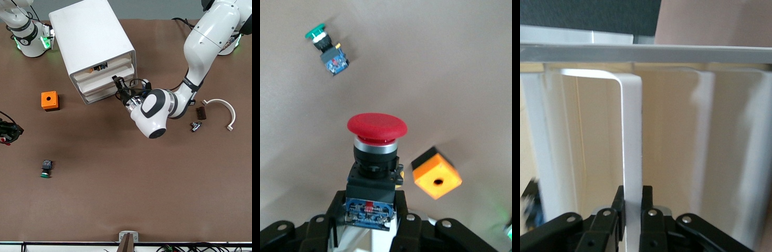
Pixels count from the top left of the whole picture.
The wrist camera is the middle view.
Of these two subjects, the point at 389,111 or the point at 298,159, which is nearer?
the point at 389,111

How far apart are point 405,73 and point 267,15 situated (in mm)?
253

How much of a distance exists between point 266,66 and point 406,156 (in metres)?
0.343

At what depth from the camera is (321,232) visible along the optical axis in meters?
0.102

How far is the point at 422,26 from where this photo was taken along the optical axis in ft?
1.134

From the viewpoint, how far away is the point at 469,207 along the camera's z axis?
0.577 m

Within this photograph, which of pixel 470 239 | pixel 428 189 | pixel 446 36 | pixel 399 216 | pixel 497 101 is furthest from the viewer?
pixel 428 189

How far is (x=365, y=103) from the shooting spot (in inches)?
16.26

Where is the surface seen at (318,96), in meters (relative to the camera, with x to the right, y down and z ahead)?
(-0.133, -0.058, 0.403)

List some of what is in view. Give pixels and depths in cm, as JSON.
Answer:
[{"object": "red button", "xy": [376, 126], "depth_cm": 12.6}]

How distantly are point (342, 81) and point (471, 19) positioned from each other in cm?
25.2

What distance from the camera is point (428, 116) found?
43.1 centimetres

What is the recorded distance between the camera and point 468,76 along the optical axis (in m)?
0.390

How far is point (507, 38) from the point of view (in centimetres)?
35.8

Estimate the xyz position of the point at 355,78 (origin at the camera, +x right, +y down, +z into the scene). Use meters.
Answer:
(-0.058, -0.091, 0.386)

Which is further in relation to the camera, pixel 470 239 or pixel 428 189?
pixel 428 189

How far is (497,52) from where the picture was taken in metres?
0.370

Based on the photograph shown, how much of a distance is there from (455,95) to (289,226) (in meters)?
0.375
